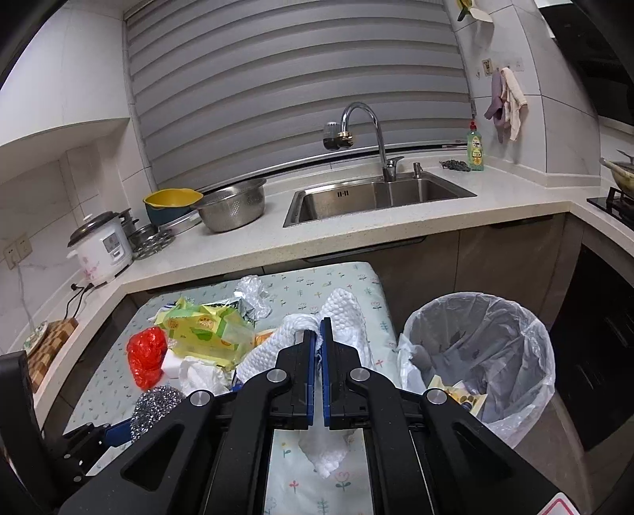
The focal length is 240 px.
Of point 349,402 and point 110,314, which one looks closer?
point 349,402

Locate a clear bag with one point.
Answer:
(481, 353)

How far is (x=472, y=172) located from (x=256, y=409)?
1123 millimetres

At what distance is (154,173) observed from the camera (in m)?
1.021

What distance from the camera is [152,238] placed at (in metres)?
0.861

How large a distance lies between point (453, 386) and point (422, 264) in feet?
1.030

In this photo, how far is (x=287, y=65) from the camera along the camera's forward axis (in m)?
0.797

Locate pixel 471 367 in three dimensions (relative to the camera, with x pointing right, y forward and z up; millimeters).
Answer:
(335, 428, -221)

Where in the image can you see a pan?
(620, 174)

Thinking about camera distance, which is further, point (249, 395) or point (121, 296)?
point (121, 296)

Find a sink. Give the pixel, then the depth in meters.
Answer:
[376, 198], 0.985 meters

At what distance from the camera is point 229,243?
0.652 m

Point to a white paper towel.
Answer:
[344,316]

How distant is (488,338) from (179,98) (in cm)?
144.7

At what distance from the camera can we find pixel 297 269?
1.930 ft

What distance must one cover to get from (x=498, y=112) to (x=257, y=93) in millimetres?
1032

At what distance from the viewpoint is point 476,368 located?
1.366 ft

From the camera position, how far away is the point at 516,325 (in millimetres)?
310

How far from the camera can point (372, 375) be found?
78 mm

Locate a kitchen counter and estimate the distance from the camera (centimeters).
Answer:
(356,241), 55.0 centimeters

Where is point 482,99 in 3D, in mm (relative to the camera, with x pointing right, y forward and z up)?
(779, 763, 790)

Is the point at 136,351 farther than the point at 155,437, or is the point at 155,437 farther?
the point at 136,351
